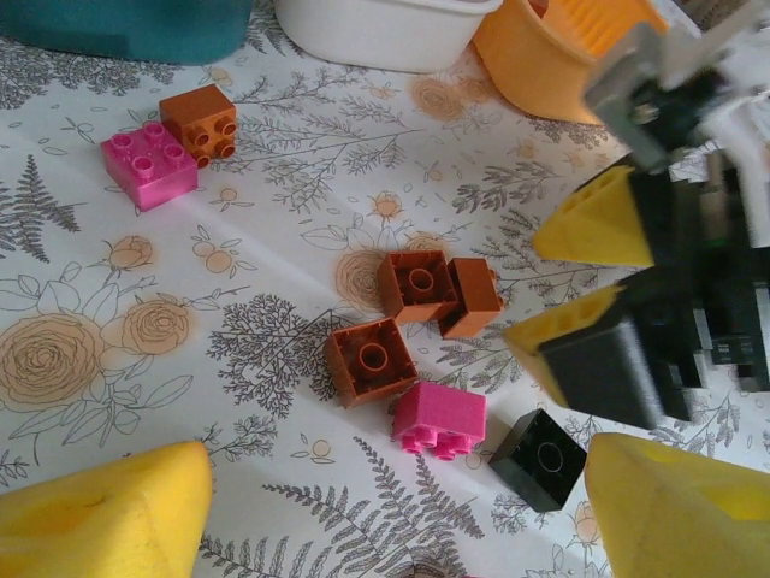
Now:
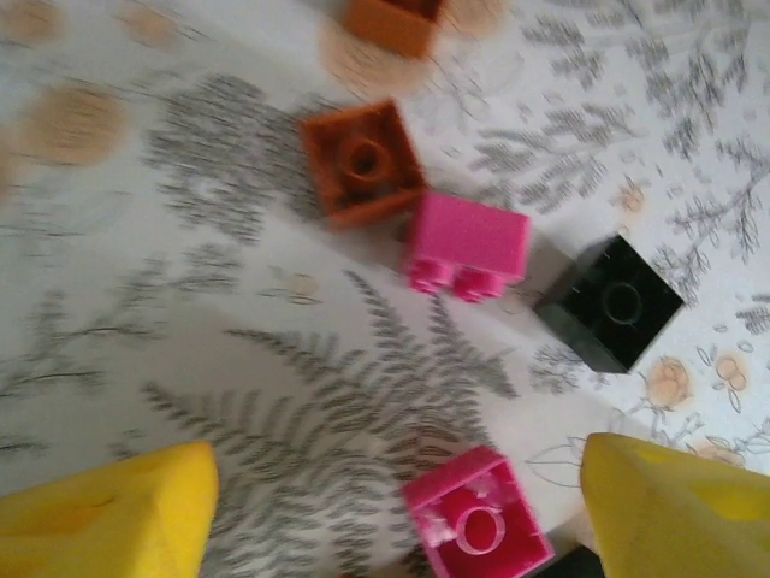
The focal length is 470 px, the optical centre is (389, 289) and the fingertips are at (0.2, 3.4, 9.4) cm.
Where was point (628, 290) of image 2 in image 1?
[552, 447]
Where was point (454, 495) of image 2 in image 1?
out of view
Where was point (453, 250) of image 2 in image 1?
[438, 419]
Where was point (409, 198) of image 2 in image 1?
[402, 383]
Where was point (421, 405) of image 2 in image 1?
[414, 545]
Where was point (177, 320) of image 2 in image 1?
[225, 478]
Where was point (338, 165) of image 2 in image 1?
[351, 359]
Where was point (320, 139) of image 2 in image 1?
[342, 341]
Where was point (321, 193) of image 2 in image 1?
[345, 379]
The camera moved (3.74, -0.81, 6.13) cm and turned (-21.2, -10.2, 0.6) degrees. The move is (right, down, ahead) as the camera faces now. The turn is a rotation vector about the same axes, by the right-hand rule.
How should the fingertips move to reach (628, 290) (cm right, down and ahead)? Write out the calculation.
Same point in image 1: (552, 447)
Lens distortion: small, but there's too little parallax to triangulate reliably
Depth by eye ~ 14.8 cm
Right of the camera = (x - centre x) * depth / focal length = (628 - 389) * 14.8 / 470 = 7.5 cm
Down from the camera = (y - centre y) * depth / focal length = (290 - 289) * 14.8 / 470 = 0.0 cm
From the fingertips = (right, down, depth) - fingertips = (7.5, 0.0, 14.8) - (0.2, 3.4, 9.4) = (7.3, -3.4, 5.4) cm
Between the fingers? no
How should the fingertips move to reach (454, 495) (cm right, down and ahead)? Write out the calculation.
Same point in image 1: out of view, so can't triangulate
Depth by eye ~ 13.5 cm
Right of the camera = (x - centre x) * depth / focal length = (454 - 389) * 13.5 / 470 = 1.9 cm
Down from the camera = (y - centre y) * depth / focal length = (495 - 289) * 13.5 / 470 = 5.9 cm
From the fingertips = (right, down, depth) - fingertips = (1.9, 5.9, 13.5) - (0.2, 3.4, 9.4) = (1.7, 2.5, 4.1) cm
Between the fingers? no
